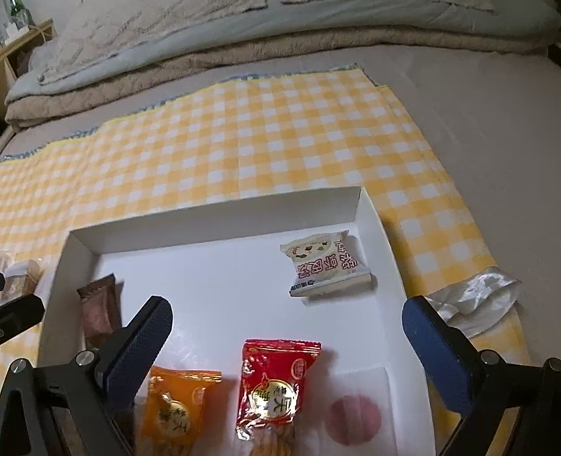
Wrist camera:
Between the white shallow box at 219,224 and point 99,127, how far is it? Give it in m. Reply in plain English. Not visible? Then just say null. Just about 0.408 metres.
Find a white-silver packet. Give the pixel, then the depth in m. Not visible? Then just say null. 325,265, 0.215 metres
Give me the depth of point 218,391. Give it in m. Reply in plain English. It's roughly 0.187 metres from the lens.
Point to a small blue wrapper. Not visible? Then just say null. null
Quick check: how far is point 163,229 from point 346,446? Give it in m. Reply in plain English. Around 0.241 metres, point to point.
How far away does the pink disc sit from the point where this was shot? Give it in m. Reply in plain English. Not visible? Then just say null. Around 0.162 metres.
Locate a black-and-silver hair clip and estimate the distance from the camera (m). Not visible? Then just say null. null
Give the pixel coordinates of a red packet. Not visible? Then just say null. 276,391
